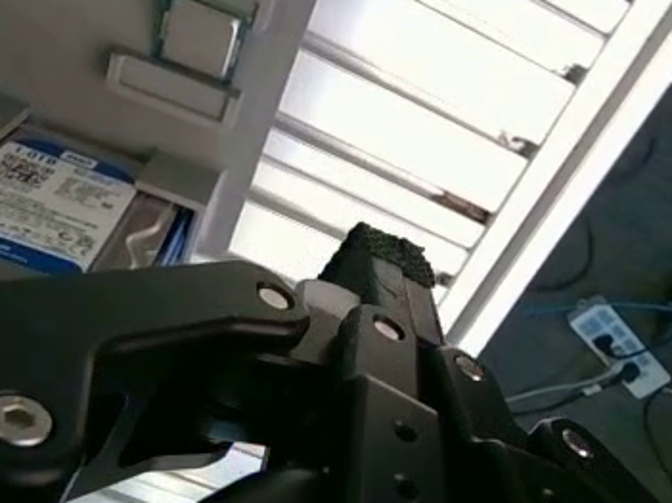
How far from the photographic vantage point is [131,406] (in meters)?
0.10

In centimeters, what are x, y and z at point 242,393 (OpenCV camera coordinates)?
(-1.4, 2.1, 11.0)

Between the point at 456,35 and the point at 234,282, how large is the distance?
0.26 meters

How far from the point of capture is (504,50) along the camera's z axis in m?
0.35

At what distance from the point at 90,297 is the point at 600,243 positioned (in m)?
1.31

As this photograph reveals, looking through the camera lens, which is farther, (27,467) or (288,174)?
(288,174)

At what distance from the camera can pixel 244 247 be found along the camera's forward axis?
39.8cm

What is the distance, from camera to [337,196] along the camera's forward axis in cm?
38.4

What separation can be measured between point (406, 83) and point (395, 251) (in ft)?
0.67

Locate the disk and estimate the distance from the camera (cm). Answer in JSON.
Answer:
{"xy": [8, 205], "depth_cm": 29.1}

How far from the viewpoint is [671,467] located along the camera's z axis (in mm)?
1532

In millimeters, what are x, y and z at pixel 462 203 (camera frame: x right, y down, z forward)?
(64, -24, 387)

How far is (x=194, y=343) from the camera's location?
0.10m

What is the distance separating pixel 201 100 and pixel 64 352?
10.87 inches

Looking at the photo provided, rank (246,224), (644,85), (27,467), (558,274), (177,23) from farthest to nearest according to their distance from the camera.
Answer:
(558,274) > (246,224) > (644,85) > (177,23) > (27,467)

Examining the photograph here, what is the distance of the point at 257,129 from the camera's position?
0.36 m

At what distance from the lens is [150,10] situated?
0.34m

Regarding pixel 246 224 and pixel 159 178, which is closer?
pixel 159 178
